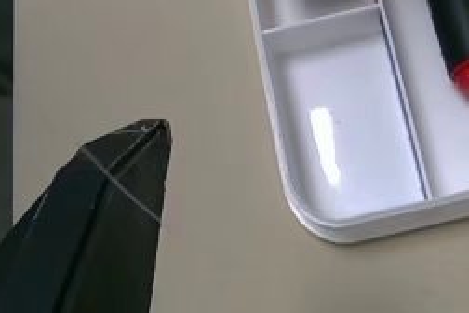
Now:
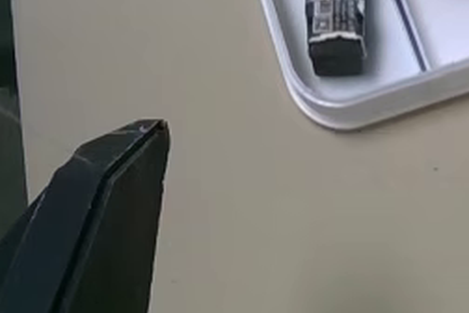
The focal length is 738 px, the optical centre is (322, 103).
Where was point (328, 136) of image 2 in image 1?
[323, 248]
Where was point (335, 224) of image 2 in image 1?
out of view
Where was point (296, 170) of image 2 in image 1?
[285, 283]
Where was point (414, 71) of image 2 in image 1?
[416, 196]
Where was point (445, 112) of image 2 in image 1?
[443, 238]
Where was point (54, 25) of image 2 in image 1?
[54, 95]
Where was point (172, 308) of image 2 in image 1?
out of view
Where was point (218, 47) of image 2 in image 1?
[218, 140]
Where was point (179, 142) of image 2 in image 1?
[169, 238]
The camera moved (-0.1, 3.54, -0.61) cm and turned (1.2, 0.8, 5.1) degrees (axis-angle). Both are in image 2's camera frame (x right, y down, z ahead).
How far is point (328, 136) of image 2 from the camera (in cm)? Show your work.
Same point in image 1: (323, 248)
Lens distortion: small
Corrected for the turn = (323, 248) rotated by (-1.2, -0.8, -5.1) degrees = (326, 264)
Disparity in y = 264 - 136 = 128 px
Pixels from centre = 264 - 103 = 161 px
Depth = (focal length · move down - pixels from centre · move ahead) / disparity = (738 · 3.54 - 161 · (-0.61)) / 128 = (2612.52 - (-98.21)) / 128 = 2710.73 / 128 = 21.2 cm
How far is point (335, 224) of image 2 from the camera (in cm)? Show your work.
Same point in image 1: out of view, so can't triangulate
Depth ≈ 19.8 cm
